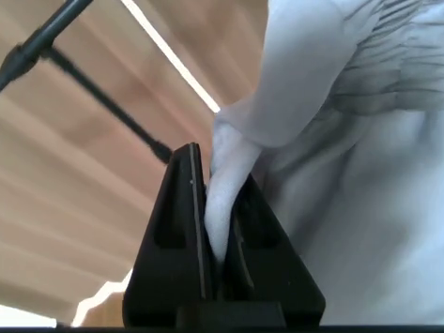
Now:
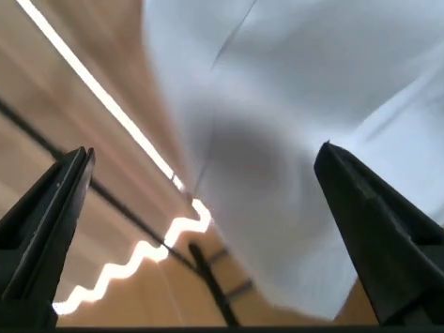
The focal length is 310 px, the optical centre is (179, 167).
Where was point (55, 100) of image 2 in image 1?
[148, 86]
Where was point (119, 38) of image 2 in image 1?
[211, 21]
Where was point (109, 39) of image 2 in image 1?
[201, 23]
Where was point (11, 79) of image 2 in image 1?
[109, 68]
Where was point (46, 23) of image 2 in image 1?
[142, 13]
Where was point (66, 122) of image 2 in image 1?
[157, 106]
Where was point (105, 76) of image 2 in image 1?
[196, 60]
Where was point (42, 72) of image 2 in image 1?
[137, 60]
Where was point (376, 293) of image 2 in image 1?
on the gripper
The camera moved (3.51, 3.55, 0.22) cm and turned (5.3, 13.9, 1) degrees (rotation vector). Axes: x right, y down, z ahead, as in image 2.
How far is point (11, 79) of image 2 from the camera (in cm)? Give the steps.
Same point in image 1: (109, 68)
Lens distortion: small
Without the rotation = (109, 68) rotated by (-5.3, -13.9, -1) degrees = (25, 94)
Shift in y = 94 - 79 = 15 px
Pixels from centre = 94 - 167 = -73 px
Depth = (focal length * move down - pixels from centre * move ahead) / shift = (310 * 3.55 - (-73) * 0.22) / 15 = (1100.5 - (-16.06)) / 15 = 1116.56 / 15 = 74.4 cm
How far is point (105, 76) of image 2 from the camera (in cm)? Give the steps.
Same point in image 1: (196, 60)
Lens distortion: small
Without the rotation = (196, 60) rotated by (-5.3, -13.9, -1) degrees = (119, 90)
Shift in x = 119 - 105 = 14 px
Pixels from centre = 119 - 179 = -60 px
Depth = (focal length * move right - pixels from centre * move ahead) / shift = (310 * 3.51 - (-60) * 0.22) / 14 = (1088.1 - (-13.2)) / 14 = 1101.3 / 14 = 78.7 cm
